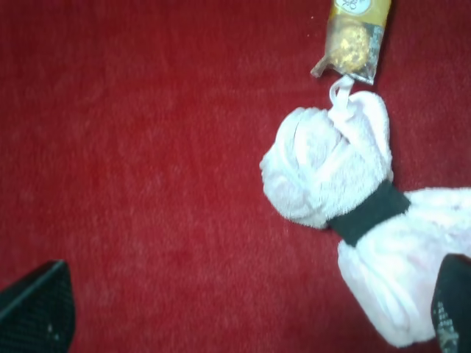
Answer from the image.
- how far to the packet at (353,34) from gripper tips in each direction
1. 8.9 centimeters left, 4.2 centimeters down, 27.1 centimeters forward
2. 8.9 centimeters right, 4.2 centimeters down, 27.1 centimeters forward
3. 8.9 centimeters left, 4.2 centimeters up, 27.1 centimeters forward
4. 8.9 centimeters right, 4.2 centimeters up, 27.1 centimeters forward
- 4
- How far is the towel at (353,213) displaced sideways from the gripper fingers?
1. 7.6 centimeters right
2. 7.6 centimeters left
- 1
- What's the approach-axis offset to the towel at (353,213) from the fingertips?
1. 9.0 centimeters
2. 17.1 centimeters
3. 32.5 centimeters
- 2
